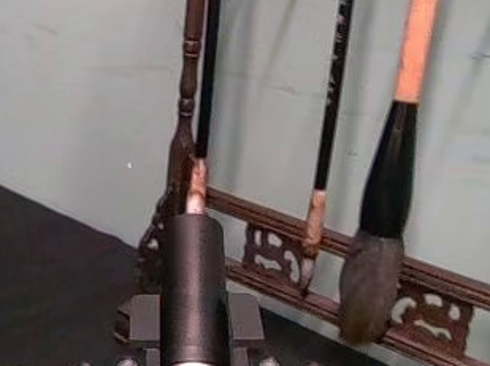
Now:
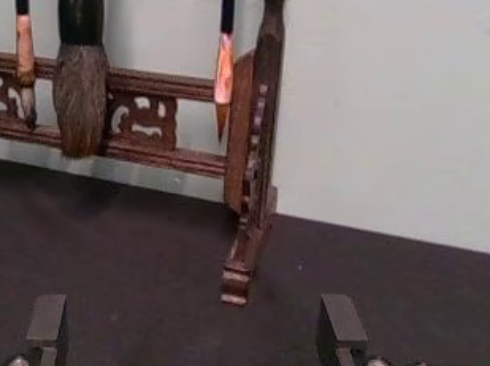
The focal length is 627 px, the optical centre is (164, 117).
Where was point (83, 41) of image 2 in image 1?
[384, 233]
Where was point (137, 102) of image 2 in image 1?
[426, 298]
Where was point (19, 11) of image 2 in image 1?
[317, 186]
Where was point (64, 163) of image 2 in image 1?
[318, 324]
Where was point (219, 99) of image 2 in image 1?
out of view
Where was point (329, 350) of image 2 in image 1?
on the gripper
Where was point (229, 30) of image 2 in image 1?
out of view
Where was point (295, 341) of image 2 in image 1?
out of view
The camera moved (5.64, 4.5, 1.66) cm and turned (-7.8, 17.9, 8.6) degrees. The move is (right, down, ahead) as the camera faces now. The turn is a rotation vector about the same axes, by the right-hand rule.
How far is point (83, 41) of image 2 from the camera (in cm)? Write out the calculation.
Match in image 1: (384, 233)
Lens distortion: small
Without the rotation = (384, 233) rotated by (7.8, -17.9, -8.6) degrees = (186, 124)
Disparity in x = 186 - 83 = 103 px
Pixels from centre = 186 - 164 = 22 px
Depth = (focal length * move right - pixels from centre * move ahead) / disparity = (627 * 5.64 - 22 * 1.66) / 103 = (3536.28 - 36.52) / 103 = 3499.76 / 103 = 34.0 cm
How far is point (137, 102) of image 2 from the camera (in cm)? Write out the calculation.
Match in image 1: (426, 298)
Lens distortion: small
Without the rotation = (426, 298) rotated by (7.8, -17.9, -8.6) degrees = (228, 175)
Disparity in x = 228 - 137 = 91 px
Pixels from centre = 228 - 164 = 64 px
Depth = (focal length * move right - pixels from centre * move ahead) / disparity = (627 * 5.64 - 64 * 1.66) / 91 = (3536.28 - 106.24) / 91 = 3430.04 / 91 = 37.7 cm
